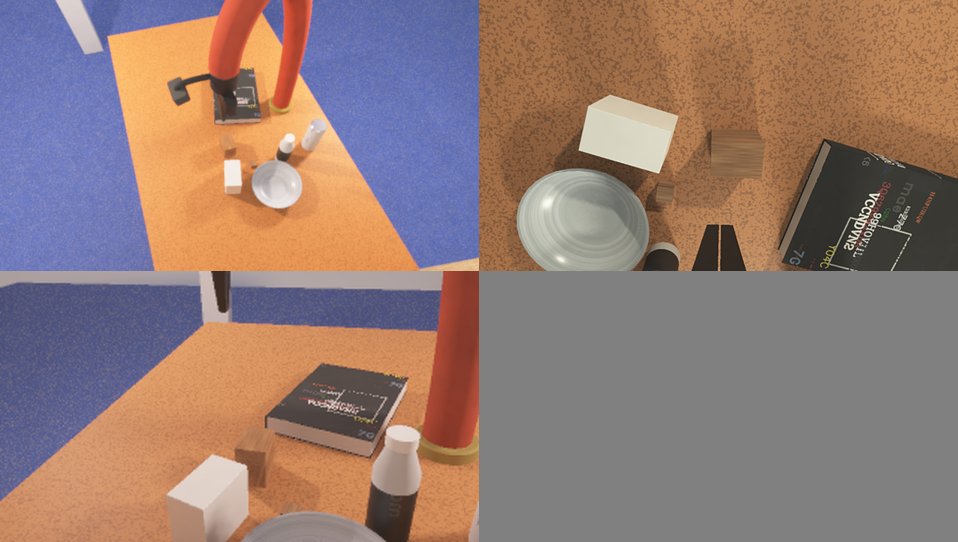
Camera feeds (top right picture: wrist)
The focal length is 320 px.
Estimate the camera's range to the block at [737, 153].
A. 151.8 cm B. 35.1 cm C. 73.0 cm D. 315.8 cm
B
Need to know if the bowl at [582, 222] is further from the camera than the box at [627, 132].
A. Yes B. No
A
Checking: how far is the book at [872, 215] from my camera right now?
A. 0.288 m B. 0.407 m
B
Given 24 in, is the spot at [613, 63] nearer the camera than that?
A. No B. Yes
B
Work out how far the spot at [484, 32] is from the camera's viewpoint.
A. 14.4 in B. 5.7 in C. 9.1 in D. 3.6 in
A
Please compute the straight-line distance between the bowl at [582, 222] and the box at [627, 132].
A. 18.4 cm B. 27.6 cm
A
